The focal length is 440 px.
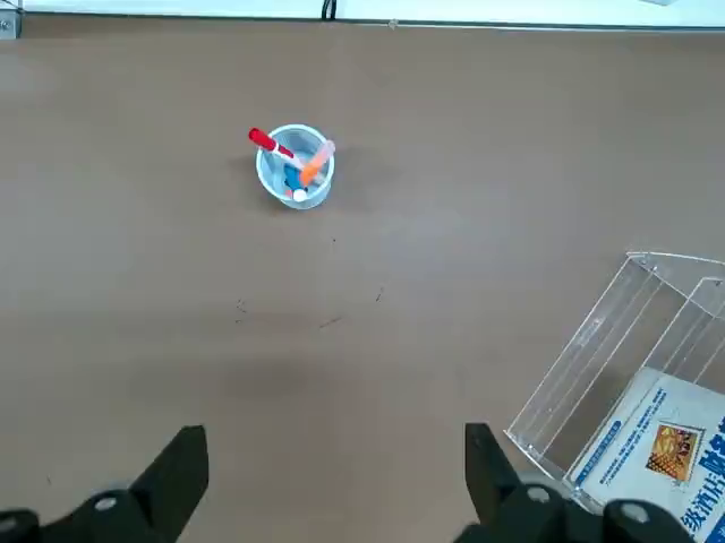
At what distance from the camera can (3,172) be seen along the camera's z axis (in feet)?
1.953

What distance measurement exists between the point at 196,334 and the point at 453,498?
43.0 cm

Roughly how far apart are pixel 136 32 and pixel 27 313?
0.417 m

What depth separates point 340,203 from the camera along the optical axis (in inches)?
24.06

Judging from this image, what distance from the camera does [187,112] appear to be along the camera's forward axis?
60.3 cm

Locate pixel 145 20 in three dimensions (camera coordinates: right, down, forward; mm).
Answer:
(-302, -349, 600)

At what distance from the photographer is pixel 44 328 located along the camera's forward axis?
59.9 centimetres

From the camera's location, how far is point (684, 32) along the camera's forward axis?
0.623 meters

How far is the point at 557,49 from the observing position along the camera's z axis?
618 mm

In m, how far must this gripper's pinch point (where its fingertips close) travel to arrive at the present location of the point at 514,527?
0.081

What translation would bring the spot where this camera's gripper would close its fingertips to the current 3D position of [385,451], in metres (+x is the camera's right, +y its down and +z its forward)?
(0.039, 0.198, 0.461)

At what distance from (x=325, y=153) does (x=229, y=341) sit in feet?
0.956

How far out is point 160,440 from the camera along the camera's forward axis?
606mm

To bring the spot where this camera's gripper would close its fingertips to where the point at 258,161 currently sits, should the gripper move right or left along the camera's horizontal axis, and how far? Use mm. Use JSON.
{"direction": "left", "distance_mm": 114}

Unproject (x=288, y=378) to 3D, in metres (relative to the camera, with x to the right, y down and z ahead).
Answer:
(-0.106, 0.147, 0.611)

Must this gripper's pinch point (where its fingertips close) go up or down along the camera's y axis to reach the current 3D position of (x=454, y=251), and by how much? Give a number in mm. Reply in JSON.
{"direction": "up", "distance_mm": 85}

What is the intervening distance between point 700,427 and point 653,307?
0.217 metres

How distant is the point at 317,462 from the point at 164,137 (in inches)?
19.69

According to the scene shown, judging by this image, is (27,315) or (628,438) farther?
(27,315)

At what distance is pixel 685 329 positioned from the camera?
62.7cm

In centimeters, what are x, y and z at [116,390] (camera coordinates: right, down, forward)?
(-34.3, 16.3, 60.3)

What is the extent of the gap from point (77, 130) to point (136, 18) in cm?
17.5

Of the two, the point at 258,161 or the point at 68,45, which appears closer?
the point at 258,161

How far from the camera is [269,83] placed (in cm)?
60.6

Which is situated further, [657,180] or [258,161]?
[657,180]
